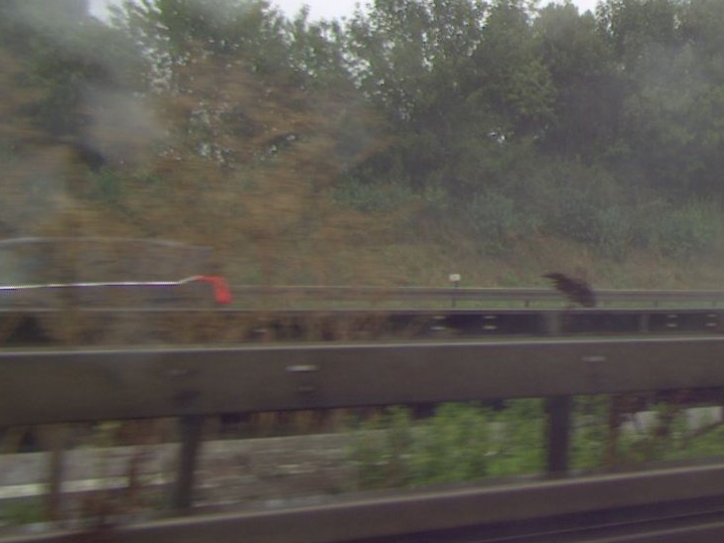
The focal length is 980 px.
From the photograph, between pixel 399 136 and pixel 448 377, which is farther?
pixel 399 136

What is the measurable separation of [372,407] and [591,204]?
2919 centimetres

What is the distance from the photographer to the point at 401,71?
30952mm

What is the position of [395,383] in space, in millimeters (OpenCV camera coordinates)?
(110, 330, 3067)

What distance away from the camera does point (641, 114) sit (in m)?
33.5

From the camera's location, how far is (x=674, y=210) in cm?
3222

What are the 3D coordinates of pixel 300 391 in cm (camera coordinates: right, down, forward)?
(-17, 34, 303)

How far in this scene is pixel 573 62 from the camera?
34000 mm

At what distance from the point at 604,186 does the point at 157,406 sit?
30194mm

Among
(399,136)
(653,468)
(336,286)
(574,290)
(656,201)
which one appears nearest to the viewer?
(336,286)

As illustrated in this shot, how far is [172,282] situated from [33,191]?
64cm

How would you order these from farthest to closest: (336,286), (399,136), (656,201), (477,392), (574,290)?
(656,201)
(399,136)
(574,290)
(336,286)
(477,392)

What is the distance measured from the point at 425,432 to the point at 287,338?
786 mm

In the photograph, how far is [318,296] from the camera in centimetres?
426

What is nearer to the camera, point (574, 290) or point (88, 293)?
point (88, 293)

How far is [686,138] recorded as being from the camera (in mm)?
36333

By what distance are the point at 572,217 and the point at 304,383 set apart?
1146 inches

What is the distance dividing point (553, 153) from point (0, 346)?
31937 mm

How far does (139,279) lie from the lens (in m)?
3.90

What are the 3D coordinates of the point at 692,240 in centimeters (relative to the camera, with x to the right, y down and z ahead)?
(1100, -100, 3151)

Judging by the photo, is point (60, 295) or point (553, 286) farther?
point (553, 286)

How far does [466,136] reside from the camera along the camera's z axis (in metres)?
31.1

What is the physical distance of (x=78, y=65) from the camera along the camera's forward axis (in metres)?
27.8
